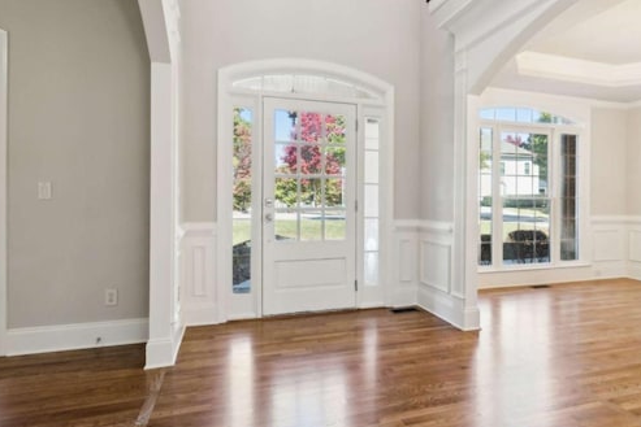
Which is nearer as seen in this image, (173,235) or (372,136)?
(173,235)

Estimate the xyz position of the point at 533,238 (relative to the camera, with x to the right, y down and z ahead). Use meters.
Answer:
(2.98, 0.34, 5.41)

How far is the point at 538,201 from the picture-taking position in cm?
544

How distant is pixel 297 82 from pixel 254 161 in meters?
0.90

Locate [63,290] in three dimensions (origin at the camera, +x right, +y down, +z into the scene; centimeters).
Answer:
(-193, 58, 318)

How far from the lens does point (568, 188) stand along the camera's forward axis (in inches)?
218

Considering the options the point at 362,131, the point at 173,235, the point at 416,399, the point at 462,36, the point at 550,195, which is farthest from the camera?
the point at 550,195

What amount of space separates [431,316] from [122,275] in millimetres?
2779

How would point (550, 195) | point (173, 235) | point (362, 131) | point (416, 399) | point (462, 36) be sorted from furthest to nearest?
point (550, 195), point (362, 131), point (462, 36), point (173, 235), point (416, 399)

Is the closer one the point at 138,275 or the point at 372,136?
the point at 138,275

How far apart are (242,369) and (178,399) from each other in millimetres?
486

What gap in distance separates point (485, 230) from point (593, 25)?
2.60 m

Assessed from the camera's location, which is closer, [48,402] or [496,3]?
[48,402]

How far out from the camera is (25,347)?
10.3ft

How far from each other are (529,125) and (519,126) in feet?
0.56

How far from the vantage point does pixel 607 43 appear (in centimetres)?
425

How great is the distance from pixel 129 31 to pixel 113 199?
1.32m

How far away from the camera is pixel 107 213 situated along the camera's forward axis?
324cm

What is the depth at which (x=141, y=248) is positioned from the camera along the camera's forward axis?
3315 millimetres

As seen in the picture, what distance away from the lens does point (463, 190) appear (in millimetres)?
3536

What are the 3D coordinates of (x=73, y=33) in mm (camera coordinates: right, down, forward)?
(-1853, -1368, 3130)

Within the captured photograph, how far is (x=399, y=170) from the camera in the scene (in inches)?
166

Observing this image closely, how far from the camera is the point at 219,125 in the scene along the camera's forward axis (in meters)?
3.75
